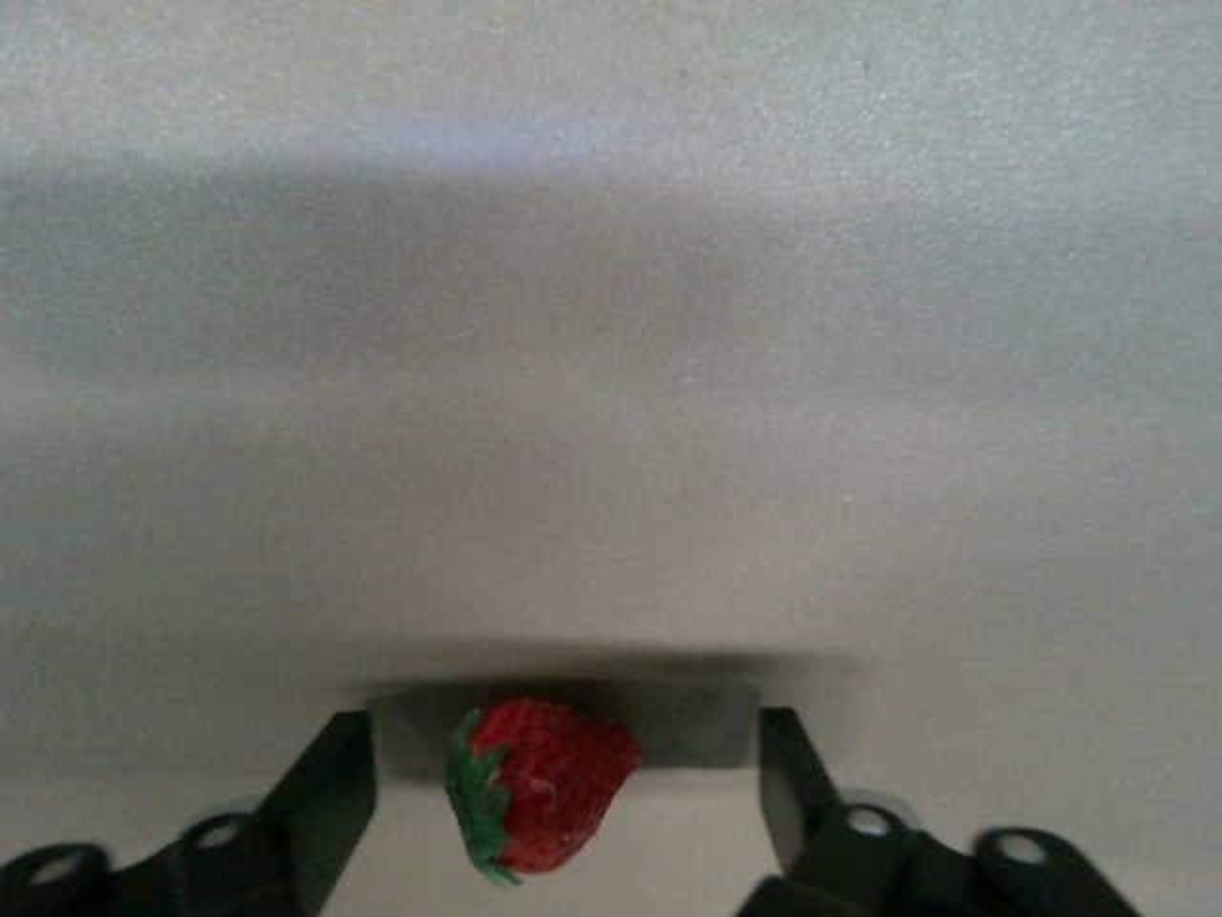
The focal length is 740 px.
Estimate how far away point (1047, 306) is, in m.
0.13
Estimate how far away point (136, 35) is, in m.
0.11
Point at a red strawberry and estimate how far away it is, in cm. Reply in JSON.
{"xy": [537, 768], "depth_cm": 13.1}
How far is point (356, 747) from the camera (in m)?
0.14
